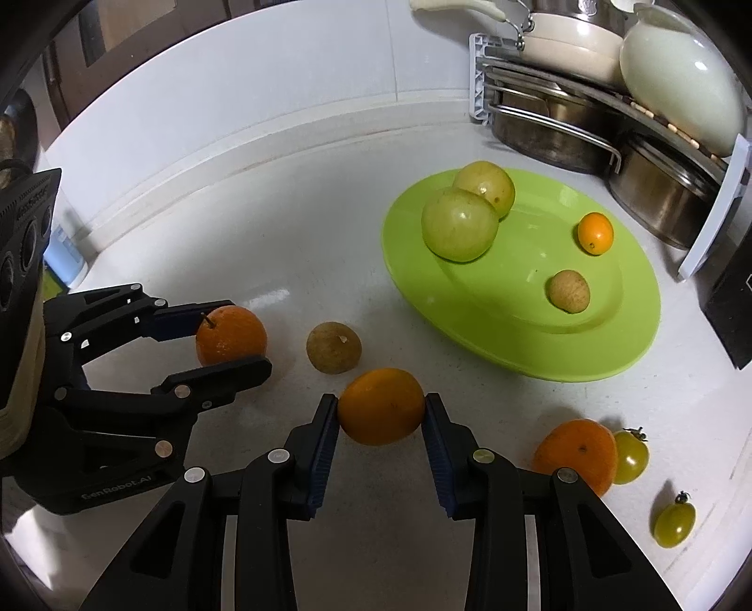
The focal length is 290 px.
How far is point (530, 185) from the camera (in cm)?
22.8
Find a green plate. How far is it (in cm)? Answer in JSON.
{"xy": [489, 304], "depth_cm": 16.5}
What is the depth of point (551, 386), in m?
0.138
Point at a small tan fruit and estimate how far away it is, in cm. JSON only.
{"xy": [567, 287], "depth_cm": 14.4}
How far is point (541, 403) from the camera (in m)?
0.133
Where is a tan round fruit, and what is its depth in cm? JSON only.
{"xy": [332, 347], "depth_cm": 14.1}
